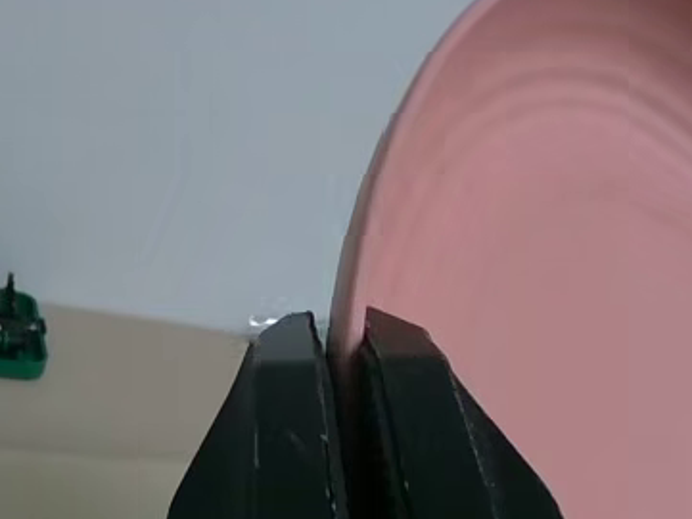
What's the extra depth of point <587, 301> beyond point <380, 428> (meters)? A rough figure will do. 0.09
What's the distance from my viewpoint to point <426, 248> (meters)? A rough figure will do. 0.13
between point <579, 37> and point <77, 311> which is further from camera point <77, 311>
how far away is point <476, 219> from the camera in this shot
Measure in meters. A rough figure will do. 0.14
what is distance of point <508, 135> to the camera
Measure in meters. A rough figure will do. 0.15
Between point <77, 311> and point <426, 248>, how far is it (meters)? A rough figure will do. 0.55
